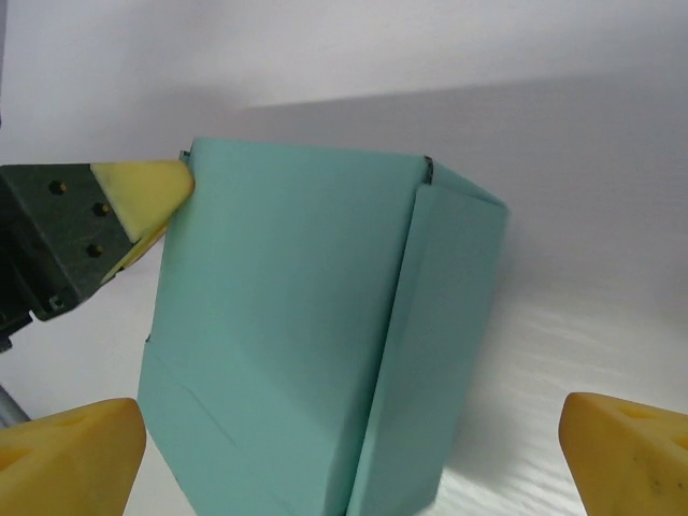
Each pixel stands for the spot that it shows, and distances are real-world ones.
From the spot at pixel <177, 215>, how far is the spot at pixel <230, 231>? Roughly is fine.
That's roughly 5 centimeters.
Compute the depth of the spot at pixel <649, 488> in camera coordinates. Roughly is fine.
Maybe 7 centimeters.
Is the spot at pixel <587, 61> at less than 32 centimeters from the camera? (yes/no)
yes
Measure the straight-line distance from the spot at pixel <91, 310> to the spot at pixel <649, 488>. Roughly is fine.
Somewhere around 37 centimeters.
